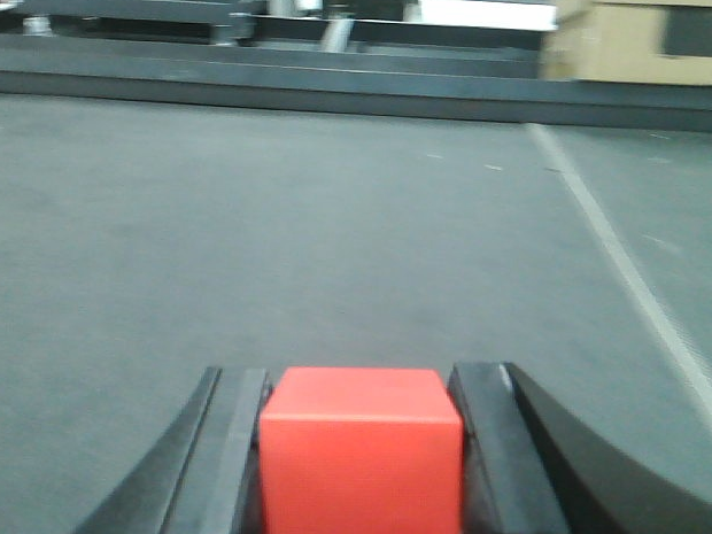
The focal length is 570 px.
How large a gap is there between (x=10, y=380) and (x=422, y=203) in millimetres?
506

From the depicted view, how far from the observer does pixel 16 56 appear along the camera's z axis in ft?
3.34

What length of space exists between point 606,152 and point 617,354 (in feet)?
1.70

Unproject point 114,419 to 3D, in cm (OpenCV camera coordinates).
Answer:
(-18.5, 11.7, 44.0)

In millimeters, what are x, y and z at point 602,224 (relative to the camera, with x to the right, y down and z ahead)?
(317, -55, 736)

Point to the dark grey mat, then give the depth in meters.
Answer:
[275, 222], 0.709 meters

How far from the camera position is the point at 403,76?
1.01m

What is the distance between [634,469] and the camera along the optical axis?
0.265 feet

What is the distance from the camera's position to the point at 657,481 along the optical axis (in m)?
0.08

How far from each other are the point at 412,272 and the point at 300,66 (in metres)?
0.72

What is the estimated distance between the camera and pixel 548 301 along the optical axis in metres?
0.59

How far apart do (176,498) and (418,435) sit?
41 mm

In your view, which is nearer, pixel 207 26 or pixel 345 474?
pixel 345 474

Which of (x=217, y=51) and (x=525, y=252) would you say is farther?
(x=217, y=51)

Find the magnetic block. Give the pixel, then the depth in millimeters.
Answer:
(362,453), 99 millimeters

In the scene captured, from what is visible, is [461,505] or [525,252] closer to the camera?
[461,505]

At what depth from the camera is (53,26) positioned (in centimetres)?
171.2

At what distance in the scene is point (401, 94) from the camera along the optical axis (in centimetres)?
102.2

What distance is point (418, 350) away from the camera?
521 millimetres
